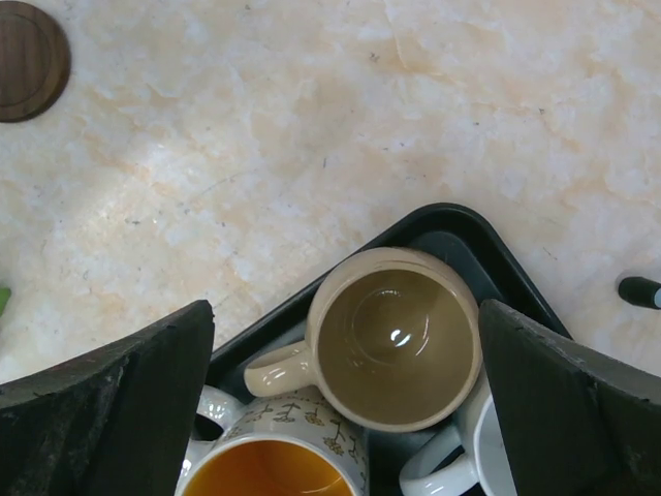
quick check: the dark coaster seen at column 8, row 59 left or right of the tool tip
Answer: Left
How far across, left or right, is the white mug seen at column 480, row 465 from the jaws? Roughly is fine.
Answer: 6cm to the right
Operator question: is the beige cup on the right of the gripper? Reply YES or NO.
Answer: YES
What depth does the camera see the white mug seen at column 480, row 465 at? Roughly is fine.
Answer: Around 22cm
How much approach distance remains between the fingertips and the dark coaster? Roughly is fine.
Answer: Around 24cm
